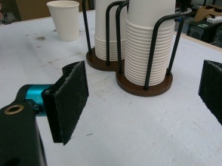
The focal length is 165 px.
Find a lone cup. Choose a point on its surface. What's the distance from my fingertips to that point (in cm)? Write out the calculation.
Where the fingertips would meet: at (143, 89), depth ~ 11.2 cm
Lone cup: at (63, 20), depth ~ 40.7 cm
Ahead = object depth - fingertip depth = 40.7 - 11.2 = 29.5 cm
Right of the fingertips ~ -17.5 cm
Down from the fingertips ~ -15.5 cm
Distance = sqrt(ahead**2 + right**2 + down**2) = sqrt(29.5**2 + (-17.5)**2 + (-15.5)**2) = 37.6 cm
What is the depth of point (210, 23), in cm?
160.3
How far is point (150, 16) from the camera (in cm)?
21.7
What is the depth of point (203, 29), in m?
1.514
